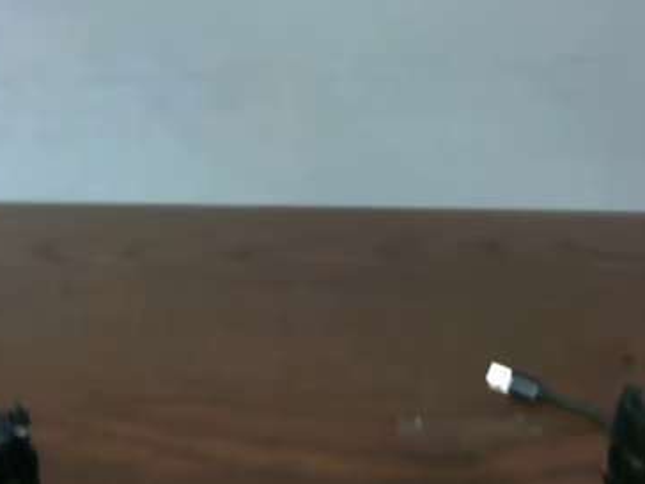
camera to the spot at (373, 142) longer than camera to the spot at (220, 451)? (yes/no) Yes.
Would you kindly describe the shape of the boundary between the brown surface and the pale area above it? A straight, nearly horizontal line.
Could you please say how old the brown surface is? Sorry, its age can't be told from the photo.
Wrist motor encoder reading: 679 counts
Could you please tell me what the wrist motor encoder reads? 679 counts.
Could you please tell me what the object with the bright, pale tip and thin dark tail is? A cable with a plug.
Give me the depth of the small light plug at (504, 376). Use centimeters. Approx. 36.3 cm.
